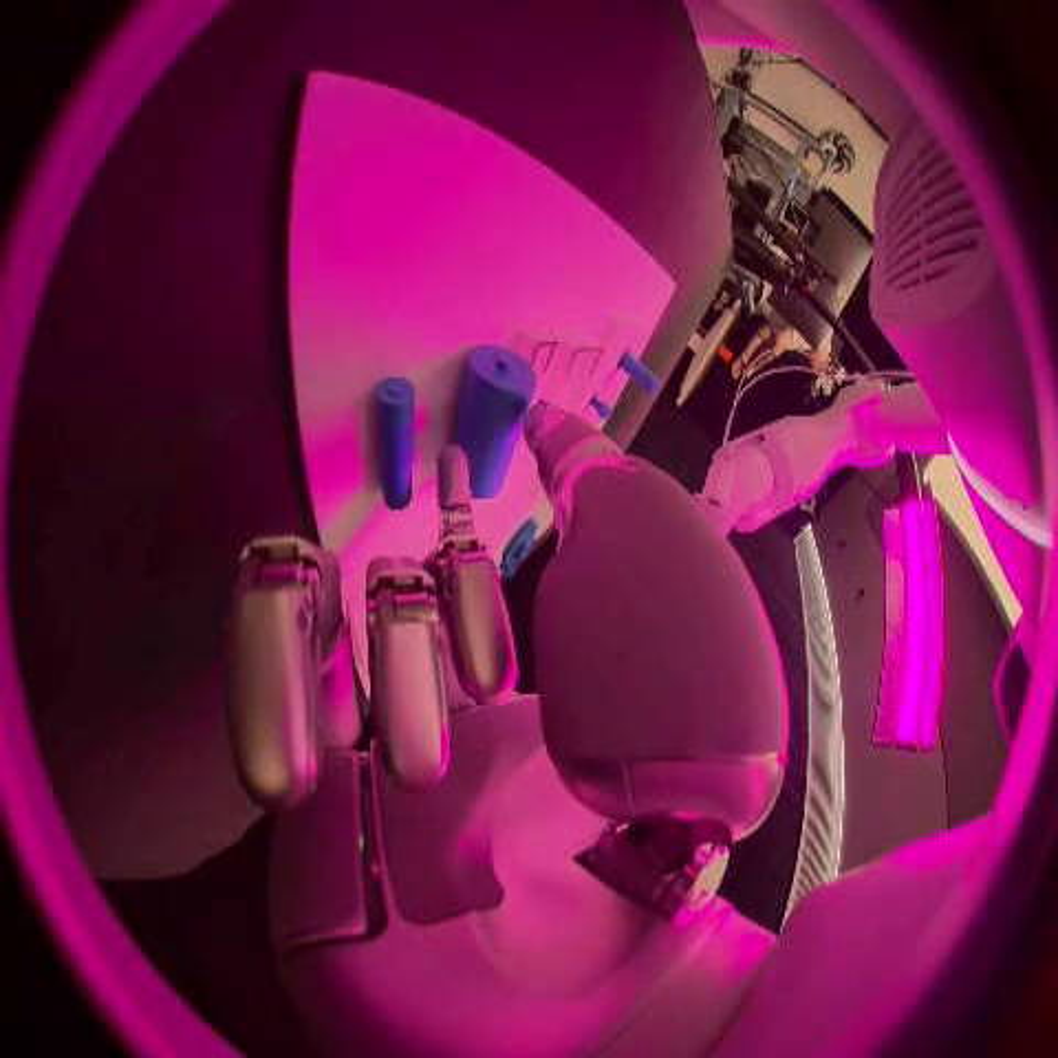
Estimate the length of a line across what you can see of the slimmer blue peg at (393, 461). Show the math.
True span ≈ 4.8 cm
Edge pixels: (393, 378), (393, 510)
Span in the image = 510 - 378 = 132 px
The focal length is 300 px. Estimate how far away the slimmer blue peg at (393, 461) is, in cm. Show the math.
Depth = focal length * true span / span in the image = 300 * 4.8 / 132 = 10.9 cm
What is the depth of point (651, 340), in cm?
34.7
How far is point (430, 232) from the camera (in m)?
0.078
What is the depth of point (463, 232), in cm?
8.6
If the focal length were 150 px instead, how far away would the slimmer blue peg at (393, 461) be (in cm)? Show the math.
Depth = focal length * true span / span in the image = 150 * 4.8 / 132 = 5.5 cm
